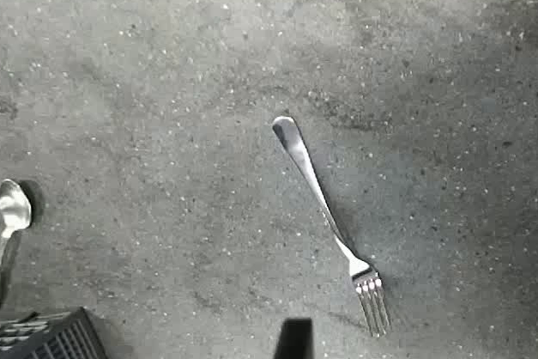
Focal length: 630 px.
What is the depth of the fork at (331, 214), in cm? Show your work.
Physical size ~ 20.3 cm
Opposite edges: (284, 116), (387, 330)
Size in pixels = sqrt((387 - 284)**2 + (330 - 116)**2) = 237 px
Depth = focal length * physical size / size in pixels = 630 * 20.3 / 237 = 54.0 cm
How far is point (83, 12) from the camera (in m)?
0.485
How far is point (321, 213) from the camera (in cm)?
52.1
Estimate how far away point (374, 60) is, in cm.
45.4
